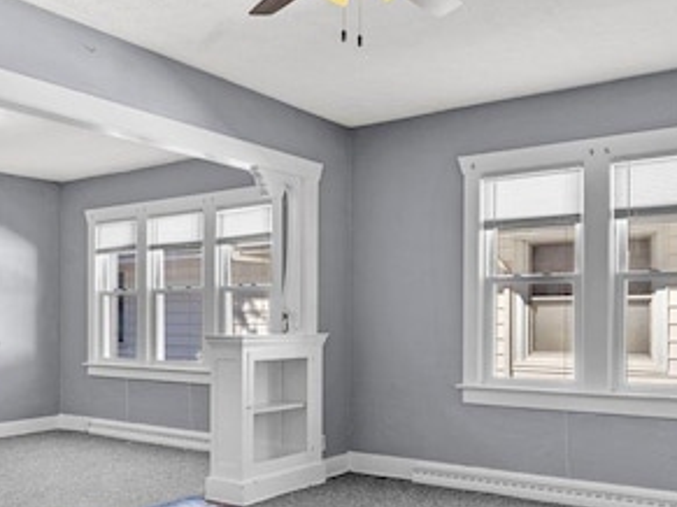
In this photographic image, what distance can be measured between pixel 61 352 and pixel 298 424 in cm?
390

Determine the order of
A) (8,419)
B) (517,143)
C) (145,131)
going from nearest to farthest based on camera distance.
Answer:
1. (145,131)
2. (517,143)
3. (8,419)

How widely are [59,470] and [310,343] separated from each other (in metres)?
2.29

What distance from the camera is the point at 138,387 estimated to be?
753 centimetres

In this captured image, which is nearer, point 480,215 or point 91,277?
point 480,215

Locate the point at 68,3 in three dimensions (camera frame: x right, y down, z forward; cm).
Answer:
(-133, -122, 388)

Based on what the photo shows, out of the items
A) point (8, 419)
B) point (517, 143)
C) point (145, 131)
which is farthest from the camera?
point (8, 419)

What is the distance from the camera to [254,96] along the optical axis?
5277mm

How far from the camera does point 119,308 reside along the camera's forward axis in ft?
26.5

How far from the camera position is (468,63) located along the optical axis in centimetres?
471

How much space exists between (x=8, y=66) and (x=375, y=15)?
6.00 ft

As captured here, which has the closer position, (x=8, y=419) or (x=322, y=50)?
(x=322, y=50)

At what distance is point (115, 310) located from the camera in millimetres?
8073

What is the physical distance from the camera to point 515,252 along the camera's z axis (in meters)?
5.37

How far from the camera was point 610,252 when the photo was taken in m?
4.86

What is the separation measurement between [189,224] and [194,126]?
2892 millimetres

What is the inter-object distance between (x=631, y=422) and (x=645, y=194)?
4.76 ft

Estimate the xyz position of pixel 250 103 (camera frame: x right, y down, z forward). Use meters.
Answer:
(-0.60, -1.00, 5.23)

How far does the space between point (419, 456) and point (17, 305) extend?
15.6ft

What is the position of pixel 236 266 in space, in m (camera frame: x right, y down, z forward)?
(-0.98, 0.14, 7.27)

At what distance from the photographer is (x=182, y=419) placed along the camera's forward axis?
7.16 m

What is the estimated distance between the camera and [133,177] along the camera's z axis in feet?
25.9

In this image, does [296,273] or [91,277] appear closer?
[296,273]
